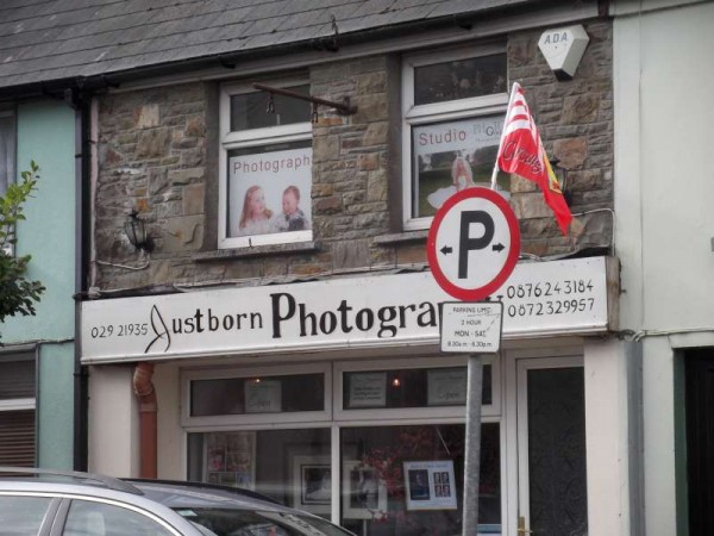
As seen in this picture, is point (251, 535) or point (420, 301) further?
point (420, 301)

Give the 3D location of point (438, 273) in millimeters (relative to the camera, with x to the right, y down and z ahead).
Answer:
(472, 31, 9445)

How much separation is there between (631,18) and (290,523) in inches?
235

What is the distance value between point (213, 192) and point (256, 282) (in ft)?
3.58

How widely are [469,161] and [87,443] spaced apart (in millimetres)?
4477

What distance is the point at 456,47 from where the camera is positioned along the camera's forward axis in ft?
45.3

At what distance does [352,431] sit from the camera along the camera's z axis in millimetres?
14594

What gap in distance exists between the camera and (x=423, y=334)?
1341 cm

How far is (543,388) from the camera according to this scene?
13.7 metres

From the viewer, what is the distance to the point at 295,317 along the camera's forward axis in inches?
553

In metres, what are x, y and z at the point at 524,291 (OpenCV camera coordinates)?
(1.32, 0.18, 12.87)

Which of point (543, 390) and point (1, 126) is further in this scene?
point (1, 126)

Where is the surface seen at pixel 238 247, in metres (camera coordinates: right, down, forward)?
(-1.07, -0.19, 14.75)

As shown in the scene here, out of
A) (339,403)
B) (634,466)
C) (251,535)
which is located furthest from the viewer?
(339,403)

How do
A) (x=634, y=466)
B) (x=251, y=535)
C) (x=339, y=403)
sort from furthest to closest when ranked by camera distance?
(x=339, y=403)
(x=634, y=466)
(x=251, y=535)

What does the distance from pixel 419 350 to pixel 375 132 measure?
191 centimetres

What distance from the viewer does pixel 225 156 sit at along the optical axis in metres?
15.0

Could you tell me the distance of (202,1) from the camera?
15.7 meters

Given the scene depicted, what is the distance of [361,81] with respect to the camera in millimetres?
14156

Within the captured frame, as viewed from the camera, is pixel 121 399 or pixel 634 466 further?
pixel 121 399

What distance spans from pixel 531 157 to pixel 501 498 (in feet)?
11.0

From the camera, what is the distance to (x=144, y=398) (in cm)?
1500

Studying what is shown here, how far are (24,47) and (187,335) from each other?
3.85 metres
